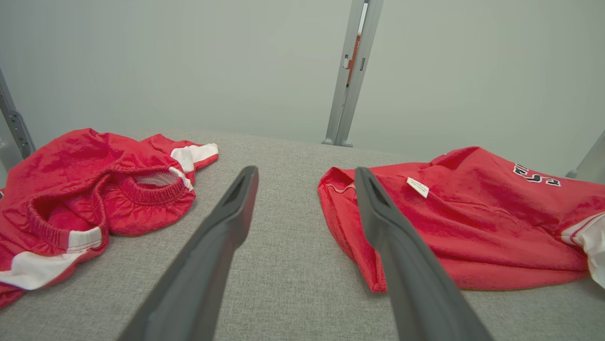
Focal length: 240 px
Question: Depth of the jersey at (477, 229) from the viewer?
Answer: The depth is 26.2 cm.

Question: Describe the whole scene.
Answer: Two red garments with white parts lie on a grey, fabric-like surface, one on the left and one on the right. Two dark gripper fingers reach in from the bottom of the view. Behind the surface are a plain pale wall or panel and some metal uprights.

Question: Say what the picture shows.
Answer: A gripper's view of two crumpled red and white garments on a grey surface in front of a pale backdrop.

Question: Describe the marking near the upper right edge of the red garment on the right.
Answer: It has white characters with dark outlines printed on the red fabric.

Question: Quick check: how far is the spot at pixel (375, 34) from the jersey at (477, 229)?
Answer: ~57.6 cm

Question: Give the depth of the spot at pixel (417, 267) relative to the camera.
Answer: Roughly 6.6 cm from the viewpoint.

